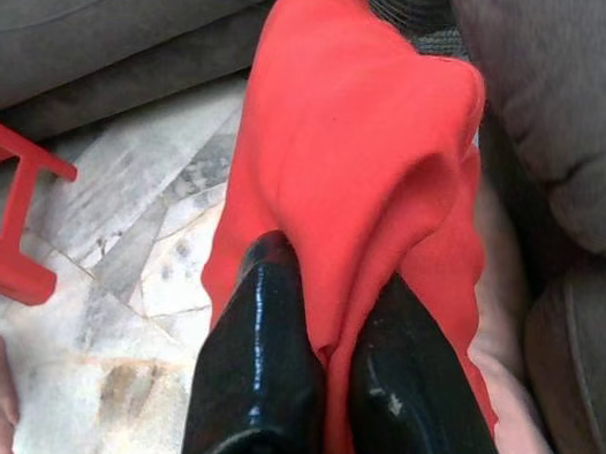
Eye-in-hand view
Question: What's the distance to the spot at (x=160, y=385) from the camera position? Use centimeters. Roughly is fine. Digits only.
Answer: 73

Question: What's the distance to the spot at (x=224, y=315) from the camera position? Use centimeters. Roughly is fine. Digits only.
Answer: 6

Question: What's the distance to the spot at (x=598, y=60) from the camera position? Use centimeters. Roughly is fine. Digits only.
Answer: 17

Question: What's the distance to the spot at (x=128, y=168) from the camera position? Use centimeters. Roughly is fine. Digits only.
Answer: 95

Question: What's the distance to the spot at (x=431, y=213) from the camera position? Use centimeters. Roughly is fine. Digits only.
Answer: 7

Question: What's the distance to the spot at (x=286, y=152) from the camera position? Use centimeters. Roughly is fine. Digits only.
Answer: 9

